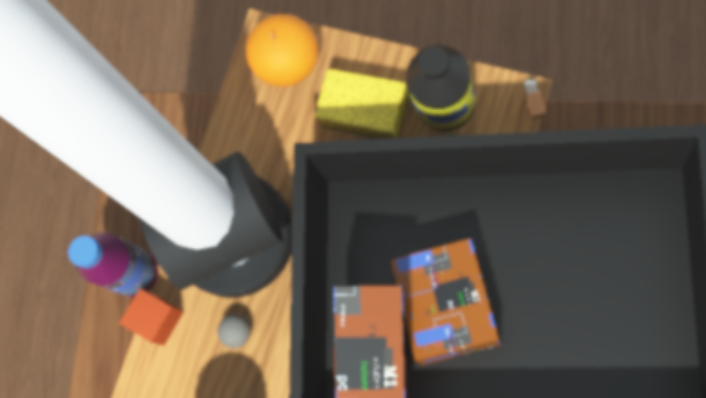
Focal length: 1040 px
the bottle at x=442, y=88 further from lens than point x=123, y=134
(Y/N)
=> Y.
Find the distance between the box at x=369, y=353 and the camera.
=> 95.9cm.
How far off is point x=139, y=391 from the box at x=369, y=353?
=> 30.8cm.
